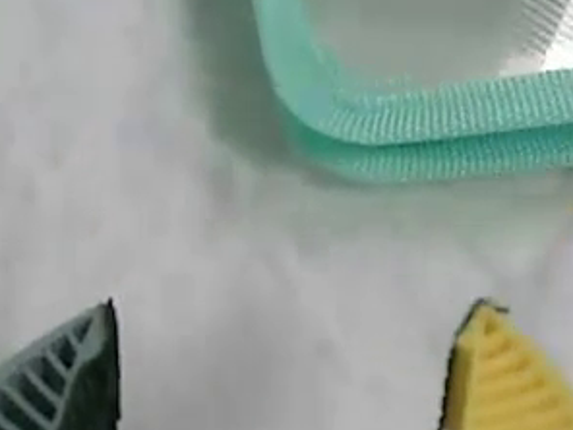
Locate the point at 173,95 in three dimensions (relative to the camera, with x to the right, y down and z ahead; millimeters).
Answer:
(-25, -27, 193)

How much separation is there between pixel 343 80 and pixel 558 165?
0.05 m

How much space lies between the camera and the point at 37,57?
201 millimetres

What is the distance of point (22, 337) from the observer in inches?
6.92

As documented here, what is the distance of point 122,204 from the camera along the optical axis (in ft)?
0.61

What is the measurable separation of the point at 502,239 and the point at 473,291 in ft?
0.04

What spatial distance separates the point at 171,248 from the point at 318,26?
6.0cm

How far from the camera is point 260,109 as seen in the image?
7.51 inches

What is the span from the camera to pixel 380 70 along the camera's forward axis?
0.19m

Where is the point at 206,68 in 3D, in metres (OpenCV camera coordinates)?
(-0.018, -0.033, 0.195)

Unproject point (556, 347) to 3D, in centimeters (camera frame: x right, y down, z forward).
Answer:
(4.9, 2.4, 16.9)

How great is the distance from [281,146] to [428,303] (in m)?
0.04

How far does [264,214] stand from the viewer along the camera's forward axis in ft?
0.60

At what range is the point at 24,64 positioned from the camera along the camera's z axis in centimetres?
20.0

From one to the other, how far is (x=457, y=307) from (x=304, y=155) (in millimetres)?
43

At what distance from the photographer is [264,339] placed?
172 millimetres

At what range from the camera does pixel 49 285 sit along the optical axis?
0.18m

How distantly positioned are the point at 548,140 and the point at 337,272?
48 mm
